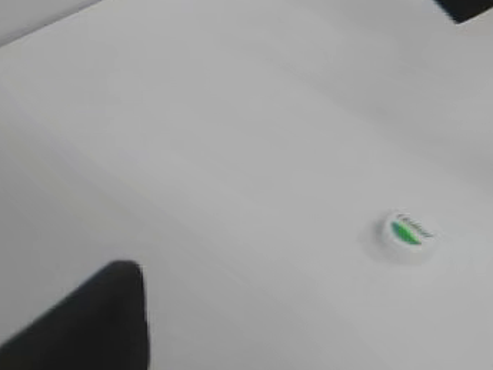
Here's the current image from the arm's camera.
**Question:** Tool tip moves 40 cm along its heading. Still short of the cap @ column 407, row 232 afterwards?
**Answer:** no

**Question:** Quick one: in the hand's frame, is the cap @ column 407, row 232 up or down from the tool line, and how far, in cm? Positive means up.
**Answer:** -15

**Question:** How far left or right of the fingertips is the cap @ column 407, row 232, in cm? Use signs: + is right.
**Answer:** 3

